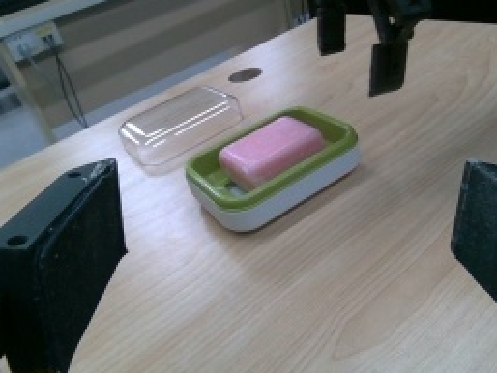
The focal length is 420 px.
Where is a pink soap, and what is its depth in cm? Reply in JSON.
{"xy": [271, 147], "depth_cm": 33.6}
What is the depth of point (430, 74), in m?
0.457
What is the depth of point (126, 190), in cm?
41.6
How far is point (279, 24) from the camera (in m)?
1.750
